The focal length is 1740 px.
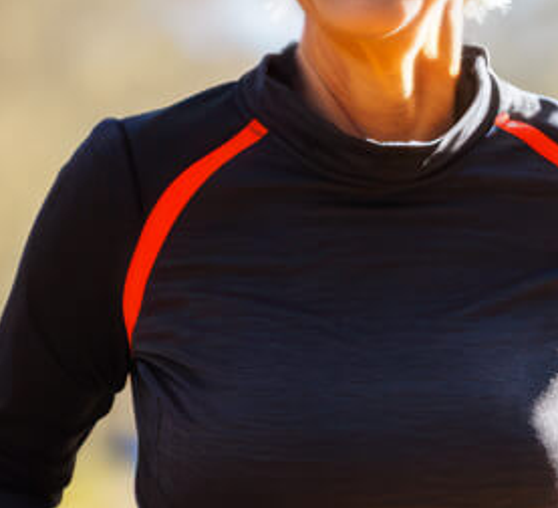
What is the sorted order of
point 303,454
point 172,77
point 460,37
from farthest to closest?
point 172,77, point 460,37, point 303,454

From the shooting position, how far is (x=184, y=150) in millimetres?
2129

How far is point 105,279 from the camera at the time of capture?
82.6 inches

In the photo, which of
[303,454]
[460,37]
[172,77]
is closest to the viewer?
[303,454]

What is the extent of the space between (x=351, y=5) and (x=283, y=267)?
34cm

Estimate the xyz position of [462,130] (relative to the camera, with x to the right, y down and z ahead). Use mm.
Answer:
(228, -154, 2156)

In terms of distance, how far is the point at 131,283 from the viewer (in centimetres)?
209

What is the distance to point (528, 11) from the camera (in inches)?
850

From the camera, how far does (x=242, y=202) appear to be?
2102 mm

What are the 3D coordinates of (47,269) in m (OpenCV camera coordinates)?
(-0.28, 0.02, 2.09)

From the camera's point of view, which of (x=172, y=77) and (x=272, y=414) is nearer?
(x=272, y=414)

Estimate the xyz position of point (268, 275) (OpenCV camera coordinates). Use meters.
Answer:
(-0.01, 0.02, 2.06)

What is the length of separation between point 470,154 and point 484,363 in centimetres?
30

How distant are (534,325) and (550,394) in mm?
87

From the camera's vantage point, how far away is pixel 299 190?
2.10 metres

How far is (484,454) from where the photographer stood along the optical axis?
1.97 metres

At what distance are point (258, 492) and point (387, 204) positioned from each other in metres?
0.39

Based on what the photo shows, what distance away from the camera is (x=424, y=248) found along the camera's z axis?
2.08 m

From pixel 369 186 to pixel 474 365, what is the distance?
0.26m

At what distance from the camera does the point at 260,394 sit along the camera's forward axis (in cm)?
198

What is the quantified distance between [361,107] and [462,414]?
0.46 meters

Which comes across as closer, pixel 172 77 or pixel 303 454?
pixel 303 454
